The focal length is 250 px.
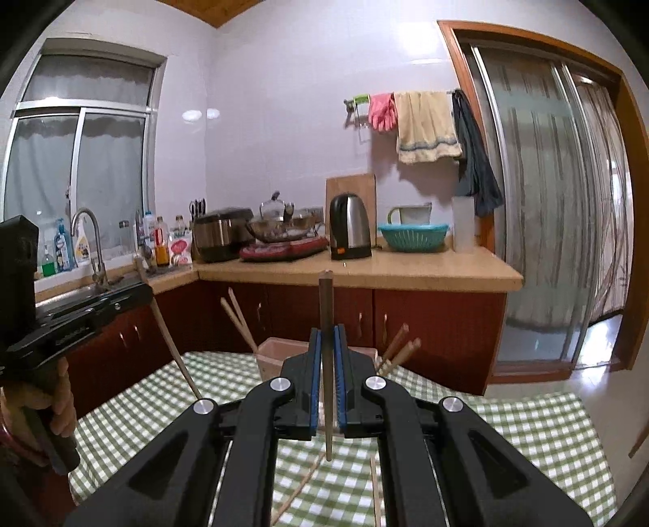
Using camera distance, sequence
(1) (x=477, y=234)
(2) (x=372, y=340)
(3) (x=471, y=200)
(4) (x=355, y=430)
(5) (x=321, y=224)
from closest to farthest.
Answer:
(4) (x=355, y=430), (2) (x=372, y=340), (3) (x=471, y=200), (1) (x=477, y=234), (5) (x=321, y=224)

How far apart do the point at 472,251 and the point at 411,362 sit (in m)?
0.485

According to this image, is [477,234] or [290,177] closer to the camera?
[477,234]

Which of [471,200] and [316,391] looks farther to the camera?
[471,200]

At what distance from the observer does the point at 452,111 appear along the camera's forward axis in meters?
0.846

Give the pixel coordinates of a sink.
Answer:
(82, 292)

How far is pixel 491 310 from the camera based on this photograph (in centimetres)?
55.1

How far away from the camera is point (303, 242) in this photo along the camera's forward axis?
3.214 ft

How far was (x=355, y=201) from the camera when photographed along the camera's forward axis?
83.0cm

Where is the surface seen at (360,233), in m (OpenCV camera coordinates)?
(0.119, -0.136, 0.846)

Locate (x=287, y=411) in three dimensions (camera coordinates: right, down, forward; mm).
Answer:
(-12, 43, 68)

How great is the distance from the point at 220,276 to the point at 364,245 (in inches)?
21.49

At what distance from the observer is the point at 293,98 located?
119.5 cm

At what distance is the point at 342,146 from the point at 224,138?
89.4 centimetres

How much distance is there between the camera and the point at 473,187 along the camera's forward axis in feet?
2.883

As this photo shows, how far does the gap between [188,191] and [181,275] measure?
90.7 centimetres

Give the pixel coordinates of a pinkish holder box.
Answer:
[276, 357]

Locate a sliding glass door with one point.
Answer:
(548, 203)

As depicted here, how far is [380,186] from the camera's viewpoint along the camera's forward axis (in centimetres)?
114.0

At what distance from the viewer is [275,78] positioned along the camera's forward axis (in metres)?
1.201
